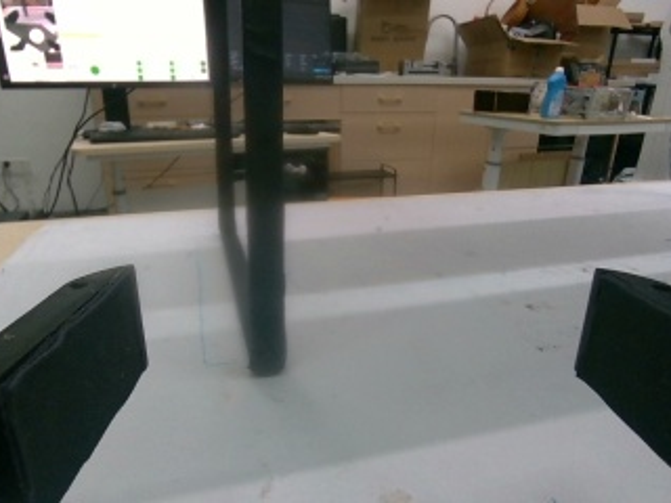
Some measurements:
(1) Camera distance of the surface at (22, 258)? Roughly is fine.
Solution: 40 centimetres, roughly.
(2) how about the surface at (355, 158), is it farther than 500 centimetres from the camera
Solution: no
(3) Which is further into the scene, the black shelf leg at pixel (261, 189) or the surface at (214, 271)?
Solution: The surface at (214, 271), by depth.
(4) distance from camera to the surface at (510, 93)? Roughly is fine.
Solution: I'd say 184 centimetres.
